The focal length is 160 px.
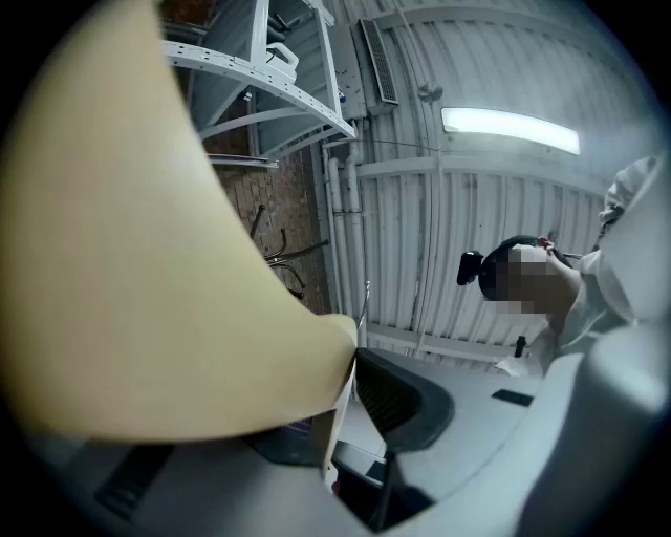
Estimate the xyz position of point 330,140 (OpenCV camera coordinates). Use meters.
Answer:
(-0.059, -1.227, 1.253)

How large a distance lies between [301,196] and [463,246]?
1633 millimetres

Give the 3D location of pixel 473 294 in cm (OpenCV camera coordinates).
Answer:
(146.6, 26.7, 138.5)

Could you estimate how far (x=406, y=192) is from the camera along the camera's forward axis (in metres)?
1.417

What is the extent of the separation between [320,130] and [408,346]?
2609 millimetres

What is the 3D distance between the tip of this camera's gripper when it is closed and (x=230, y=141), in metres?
1.275

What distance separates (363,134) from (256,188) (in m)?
1.275

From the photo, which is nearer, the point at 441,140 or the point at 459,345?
the point at 441,140

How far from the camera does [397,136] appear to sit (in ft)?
4.043

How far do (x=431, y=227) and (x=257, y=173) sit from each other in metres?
1.586

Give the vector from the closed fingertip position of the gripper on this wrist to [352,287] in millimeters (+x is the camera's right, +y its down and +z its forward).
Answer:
(171, 157, 1669)

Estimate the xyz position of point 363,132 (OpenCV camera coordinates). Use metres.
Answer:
(0.278, -1.455, 1.361)

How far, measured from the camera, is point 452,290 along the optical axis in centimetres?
148.8

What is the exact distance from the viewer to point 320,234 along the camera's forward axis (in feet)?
5.406

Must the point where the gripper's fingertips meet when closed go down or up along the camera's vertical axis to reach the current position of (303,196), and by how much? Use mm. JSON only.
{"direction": "up", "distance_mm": 728}

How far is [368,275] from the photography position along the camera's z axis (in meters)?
1.950

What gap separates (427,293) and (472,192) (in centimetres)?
113.1

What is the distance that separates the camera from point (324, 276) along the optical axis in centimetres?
179.4

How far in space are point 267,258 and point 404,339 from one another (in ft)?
6.371

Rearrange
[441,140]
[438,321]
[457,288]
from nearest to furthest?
[441,140]
[457,288]
[438,321]

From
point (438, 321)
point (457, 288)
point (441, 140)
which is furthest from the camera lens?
point (438, 321)

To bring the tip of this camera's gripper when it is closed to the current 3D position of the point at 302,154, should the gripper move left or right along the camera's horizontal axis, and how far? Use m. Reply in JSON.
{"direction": "left", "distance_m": 0.333}

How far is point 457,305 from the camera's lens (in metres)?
1.508

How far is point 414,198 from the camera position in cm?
140.2

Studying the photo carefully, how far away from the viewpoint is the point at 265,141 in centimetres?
79.4

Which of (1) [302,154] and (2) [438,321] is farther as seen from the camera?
(2) [438,321]
